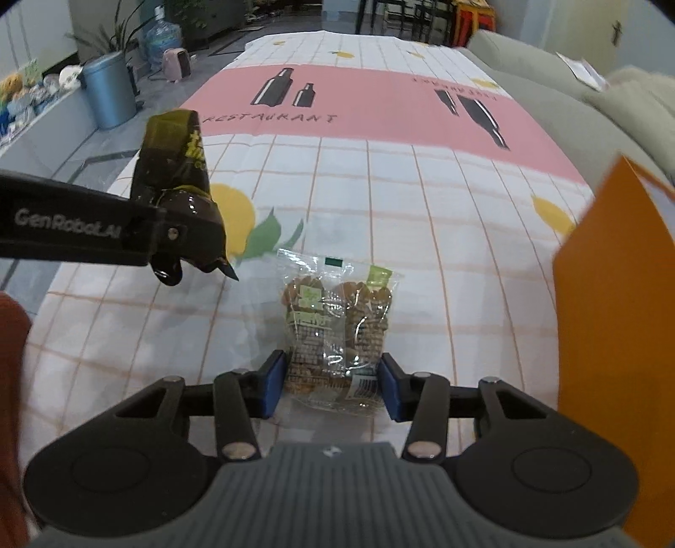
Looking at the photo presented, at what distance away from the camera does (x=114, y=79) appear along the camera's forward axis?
3.303 ft

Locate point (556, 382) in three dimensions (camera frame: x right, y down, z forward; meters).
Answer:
(0.146, 0.064, 0.162)

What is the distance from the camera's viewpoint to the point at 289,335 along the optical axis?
13.1 centimetres

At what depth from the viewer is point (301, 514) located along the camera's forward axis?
0.127 ft

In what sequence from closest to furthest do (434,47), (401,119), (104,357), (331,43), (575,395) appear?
(575,395)
(104,357)
(401,119)
(331,43)
(434,47)

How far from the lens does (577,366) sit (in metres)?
0.148

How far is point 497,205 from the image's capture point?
0.841ft

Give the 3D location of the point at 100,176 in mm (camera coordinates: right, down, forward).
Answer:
(-908, -421, 927)

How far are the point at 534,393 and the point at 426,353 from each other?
0.255 feet

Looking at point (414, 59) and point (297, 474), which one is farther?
point (414, 59)

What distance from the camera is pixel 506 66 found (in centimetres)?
65.9

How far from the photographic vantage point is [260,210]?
236 millimetres

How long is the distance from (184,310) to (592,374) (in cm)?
25.0

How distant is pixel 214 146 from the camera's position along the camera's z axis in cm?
29.2

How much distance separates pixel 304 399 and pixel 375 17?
15.036ft

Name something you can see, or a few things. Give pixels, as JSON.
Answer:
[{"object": "clear nut packet", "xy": [338, 333]}, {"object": "box", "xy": [612, 337]}]

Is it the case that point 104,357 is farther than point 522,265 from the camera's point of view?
No

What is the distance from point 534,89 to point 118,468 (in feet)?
3.012
